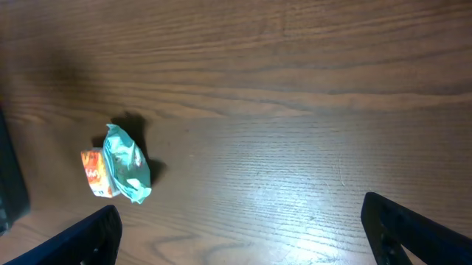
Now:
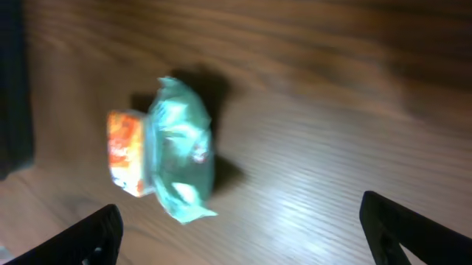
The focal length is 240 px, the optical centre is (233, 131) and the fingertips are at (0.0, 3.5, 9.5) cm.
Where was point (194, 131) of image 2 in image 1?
[129, 149]
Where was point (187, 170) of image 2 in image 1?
[133, 171]
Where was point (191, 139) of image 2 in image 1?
[129, 154]
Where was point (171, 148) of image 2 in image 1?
[119, 161]
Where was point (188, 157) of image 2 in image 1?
[131, 164]
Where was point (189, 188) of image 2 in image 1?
[134, 180]
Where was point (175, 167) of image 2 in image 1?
[124, 171]
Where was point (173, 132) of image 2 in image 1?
[118, 152]
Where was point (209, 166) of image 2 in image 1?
[144, 166]
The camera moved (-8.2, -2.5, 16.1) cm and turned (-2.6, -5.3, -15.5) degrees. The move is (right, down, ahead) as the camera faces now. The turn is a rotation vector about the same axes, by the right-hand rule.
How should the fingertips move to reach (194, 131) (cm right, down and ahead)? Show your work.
Match in image 1: (129, 149)
Lens distortion: small
With the camera's turn undone = (129, 149) rotated by (2.6, 5.3, 15.5) degrees = (155, 113)
Disparity in x = 155 - 194 = -39 px
Pixels from centre = 155 - 233 = -78 px
Depth = (focal length × move right - pixels from centre × move ahead) / disparity = (240 × (-8.2) - (-78) × 16.1) / (-39) = (-1968 - (-1255.8)) / (-39) = -712.2 / (-39) = 18.3 cm
Right of the camera = (x - centre x) × depth / focal length = (194 - 233) × 18.3 / 240 = -3.0 cm
Down from the camera = (y - centre y) × depth / focal length = (131 - 131) × 18.3 / 240 = 0.0 cm
Offset = (right, down, depth) - fingertips = (-3.0, 0.0, 18.3) - (0.0, 3.5, 9.5) = (-3.0, -3.5, 8.8) cm
Is that point where the fingertips would close? no
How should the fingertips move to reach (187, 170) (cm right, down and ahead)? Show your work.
Match in image 1: (133, 171)
Lens distortion: small
With the camera's turn undone = (133, 171) rotated by (2.6, 5.3, 15.5) degrees = (153, 135)
Disparity in y = 135 - 170 = -35 px
Pixels from centre = 135 - 131 = 4 px
Depth = (focal length × move down - pixels from centre × move ahead) / disparity = (240 × (-2.5) - 4 × 16.1) / (-35) = (-600 - 64.4) / (-35) = -664.4 / (-35) = 19.0 cm
Right of the camera = (x - centre x) × depth / focal length = (187 - 233) × 19.0 / 240 = -3.6 cm
Down from the camera = (y - centre y) × depth / focal length = (170 - 131) × 19.0 / 240 = 3.1 cm
Offset = (right, down, depth) - fingertips = (-3.6, 3.1, 19.0) - (0.0, 3.5, 9.5) = (-3.6, -0.4, 9.5) cm
Is that point where the fingertips would close? no
